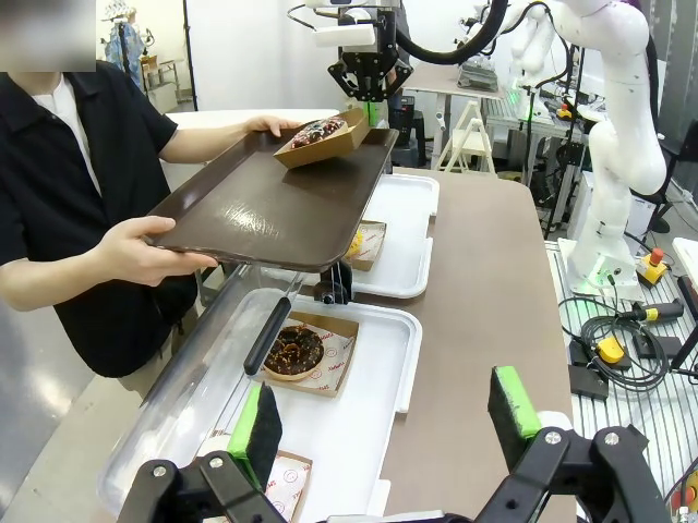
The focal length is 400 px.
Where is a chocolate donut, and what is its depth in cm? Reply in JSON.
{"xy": [297, 353], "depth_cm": 55.4}
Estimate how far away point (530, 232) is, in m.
0.84
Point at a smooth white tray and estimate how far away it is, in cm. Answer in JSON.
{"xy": [404, 202], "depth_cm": 92.5}
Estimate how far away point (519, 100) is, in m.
2.15
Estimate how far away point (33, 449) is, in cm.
122.0
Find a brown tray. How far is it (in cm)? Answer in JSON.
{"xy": [248, 209], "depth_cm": 50.9}
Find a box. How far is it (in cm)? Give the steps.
Position in the image: (343, 144)
Opposite edges: (285, 166), (367, 121)
Apparent span = √((367 − 285)² + (166 − 121)²) = 94 px
Actual span ≈ 14.3 cm
Distance from the camera = focal length × actual span / apparent span = 400 × 14.3 / 94 = 60.9 cm
